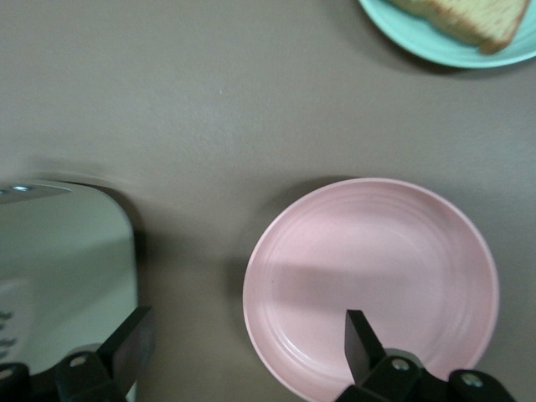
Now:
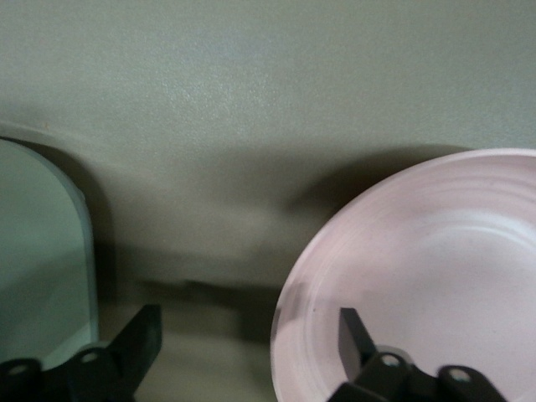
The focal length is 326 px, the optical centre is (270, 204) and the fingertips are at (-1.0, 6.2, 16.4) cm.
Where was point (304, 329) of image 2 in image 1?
[266, 293]
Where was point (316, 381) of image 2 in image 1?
[276, 330]
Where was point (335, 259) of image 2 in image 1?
[281, 247]
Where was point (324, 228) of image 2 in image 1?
[270, 227]
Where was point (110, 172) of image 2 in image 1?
[143, 201]
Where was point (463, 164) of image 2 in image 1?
[352, 186]
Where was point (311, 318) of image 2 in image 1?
[270, 288]
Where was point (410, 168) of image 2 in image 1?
[320, 188]
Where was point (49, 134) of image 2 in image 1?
[106, 180]
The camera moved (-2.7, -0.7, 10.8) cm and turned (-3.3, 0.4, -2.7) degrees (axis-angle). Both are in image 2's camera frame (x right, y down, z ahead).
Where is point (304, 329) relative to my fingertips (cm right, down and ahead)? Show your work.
Match in image 1: (266, 293)
Lens distortion: small
Corrected for the turn = (266, 293) rotated by (3.3, -0.4, 2.7) degrees = (260, 273)
Shift in y = 273 − 329 = -56 px
Pixels from centre = 273 − 204 = 69 px
Depth = (focal length × move down − pixels from centre × move ahead) / shift = (326 × (-0.7) − 69 × 10.8) / (-56) = (-228.2 − 745.2) / (-56) = -973.4 / (-56) = 17.4 cm
Right of the camera = (x − centre x) × depth / focal length = (304 − 270) × 17.4 / 326 = 1.8 cm
Down from the camera = (y − centre y) × depth / focal length = (329 − 204) × 17.4 / 326 = 6.7 cm
Offset = (right, down, depth) − fingertips = (1.8, 6.7, 17.4) − (-1.0, 6.2, 16.4) = (2.8, 0.5, 1.0) cm
Between the fingers? maybe
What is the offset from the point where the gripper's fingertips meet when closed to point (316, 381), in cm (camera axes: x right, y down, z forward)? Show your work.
Match in image 1: (276, 330)
Lens distortion: small
Corrected for the turn = (276, 330) rotated by (3.3, -0.4, 2.7) degrees = (268, 309)
Shift in y = 309 − 381 = -72 px
Pixels from centre = 309 − 204 = 105 px
Depth = (focal length × move down − pixels from centre × move ahead) / shift = (326 × (-0.7) − 105 × 10.8) / (-72) = (-228.2 − 1134) / (-72) = -1362.2 / (-72) = 18.9 cm
Right of the camera = (x − centre x) × depth / focal length = (316 − 270) × 18.9 / 326 = 2.7 cm
Down from the camera = (y − centre y) × depth / focal length = (381 − 204) × 18.9 / 326 = 10.3 cm
Offset = (right, down, depth) − fingertips = (2.7, 10.3, 18.9) − (-1.0, 6.2, 16.4) = (3.7, 4.1, 2.5) cm
Between the fingers? no
